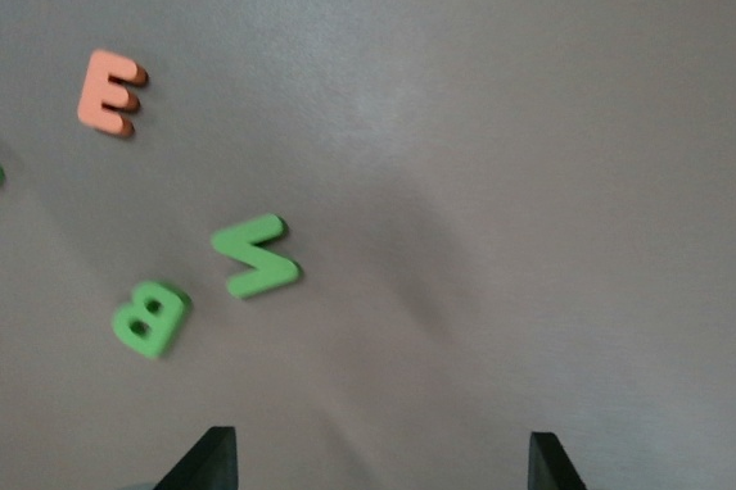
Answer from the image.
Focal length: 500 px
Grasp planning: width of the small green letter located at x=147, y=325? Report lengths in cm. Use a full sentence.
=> The physical width of the small green letter located at x=147, y=325 comes out to 2.4 cm.
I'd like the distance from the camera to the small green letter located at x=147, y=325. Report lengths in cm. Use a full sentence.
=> Seen from the camera, the small green letter located at x=147, y=325 lies at a depth of 22.6 cm.
